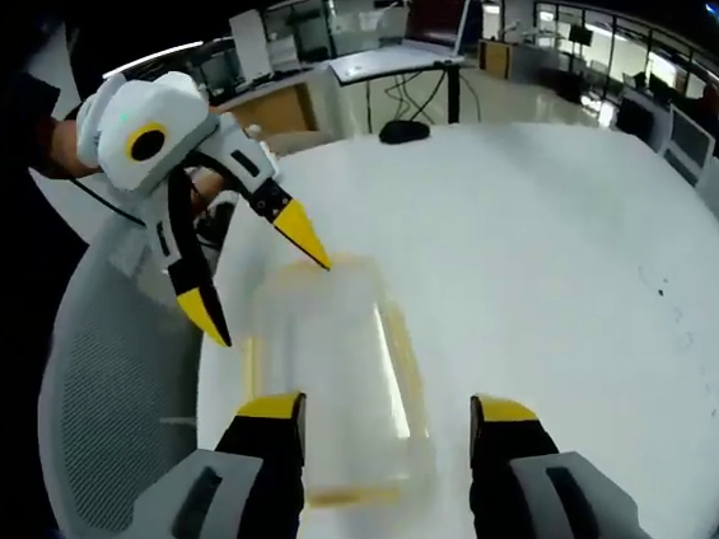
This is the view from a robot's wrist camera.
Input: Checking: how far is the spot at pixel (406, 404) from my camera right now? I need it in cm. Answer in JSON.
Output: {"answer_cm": 19.9}
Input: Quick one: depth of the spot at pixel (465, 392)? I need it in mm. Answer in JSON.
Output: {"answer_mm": 194}
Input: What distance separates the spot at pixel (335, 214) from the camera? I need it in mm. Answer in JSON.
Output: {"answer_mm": 364}
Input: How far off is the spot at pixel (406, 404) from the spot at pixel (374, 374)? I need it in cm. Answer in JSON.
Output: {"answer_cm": 3.9}
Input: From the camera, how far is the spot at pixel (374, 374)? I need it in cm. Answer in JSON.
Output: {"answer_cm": 22.1}
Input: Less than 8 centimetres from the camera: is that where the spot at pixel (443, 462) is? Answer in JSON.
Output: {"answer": false}
